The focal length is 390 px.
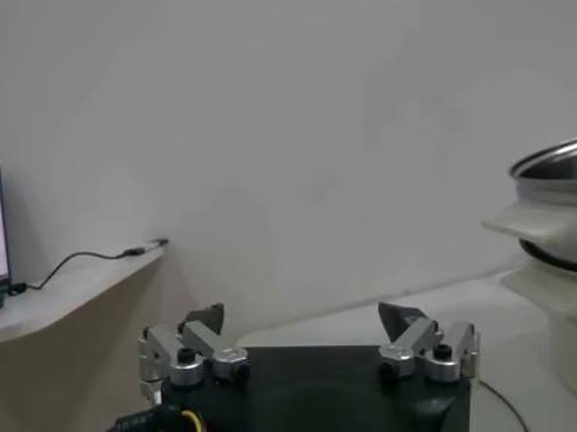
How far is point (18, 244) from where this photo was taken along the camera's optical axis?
30.63 inches

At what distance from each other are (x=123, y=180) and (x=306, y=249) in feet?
1.208

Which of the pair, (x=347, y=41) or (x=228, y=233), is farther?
(x=228, y=233)

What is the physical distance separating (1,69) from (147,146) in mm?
319

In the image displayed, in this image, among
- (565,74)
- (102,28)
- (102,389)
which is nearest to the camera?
(565,74)

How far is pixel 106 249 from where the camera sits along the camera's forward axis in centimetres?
75.5

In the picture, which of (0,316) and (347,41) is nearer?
(0,316)

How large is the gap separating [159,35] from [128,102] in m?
0.130

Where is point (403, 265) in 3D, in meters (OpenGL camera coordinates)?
(0.206, -0.090, -0.696)

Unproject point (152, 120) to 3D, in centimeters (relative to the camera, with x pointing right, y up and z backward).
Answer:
(-24.9, 17.4, -70.0)

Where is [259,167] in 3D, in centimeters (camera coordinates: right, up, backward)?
(-5.3, 8.7, -69.2)

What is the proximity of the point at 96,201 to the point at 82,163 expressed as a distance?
0.076 m

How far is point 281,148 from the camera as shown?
0.683 m

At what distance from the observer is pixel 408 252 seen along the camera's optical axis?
692mm

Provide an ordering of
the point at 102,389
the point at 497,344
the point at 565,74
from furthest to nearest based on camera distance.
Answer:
the point at 102,389
the point at 565,74
the point at 497,344

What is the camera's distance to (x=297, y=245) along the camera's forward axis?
71.0cm

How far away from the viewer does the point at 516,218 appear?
313 mm

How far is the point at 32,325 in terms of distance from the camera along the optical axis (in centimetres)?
42.5

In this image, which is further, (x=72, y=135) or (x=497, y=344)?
(x=72, y=135)

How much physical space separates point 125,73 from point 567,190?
0.687 m

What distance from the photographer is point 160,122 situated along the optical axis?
699mm

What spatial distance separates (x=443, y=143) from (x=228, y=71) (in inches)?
15.26

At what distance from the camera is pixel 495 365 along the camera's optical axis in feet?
1.461
